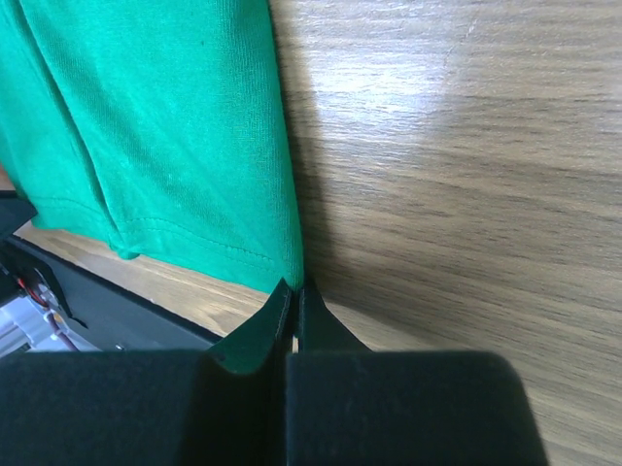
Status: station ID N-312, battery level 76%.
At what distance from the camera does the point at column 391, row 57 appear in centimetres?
8.8 centimeters
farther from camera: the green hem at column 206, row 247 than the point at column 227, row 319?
no
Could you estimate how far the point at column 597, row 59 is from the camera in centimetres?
6.9 centimeters
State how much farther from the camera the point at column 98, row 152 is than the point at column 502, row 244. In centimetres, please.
7.8 centimeters
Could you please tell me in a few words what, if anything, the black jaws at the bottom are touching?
A corner of green fabric
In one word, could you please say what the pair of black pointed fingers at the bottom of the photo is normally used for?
Grasping
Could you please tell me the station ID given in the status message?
N-312
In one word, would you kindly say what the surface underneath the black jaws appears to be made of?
Wood
